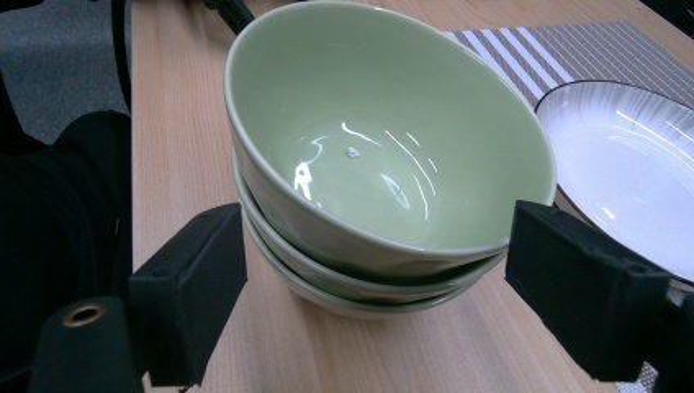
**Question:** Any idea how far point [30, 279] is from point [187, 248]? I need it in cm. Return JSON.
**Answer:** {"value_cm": 20.3}

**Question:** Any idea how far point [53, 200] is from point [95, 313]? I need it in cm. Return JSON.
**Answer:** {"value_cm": 26.1}

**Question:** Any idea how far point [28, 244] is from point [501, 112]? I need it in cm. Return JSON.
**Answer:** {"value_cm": 27.6}

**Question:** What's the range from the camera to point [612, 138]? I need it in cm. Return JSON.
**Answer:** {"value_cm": 29.3}

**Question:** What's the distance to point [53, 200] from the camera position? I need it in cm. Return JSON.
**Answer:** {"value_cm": 25.6}

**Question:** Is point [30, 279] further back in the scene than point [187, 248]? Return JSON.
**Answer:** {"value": true}

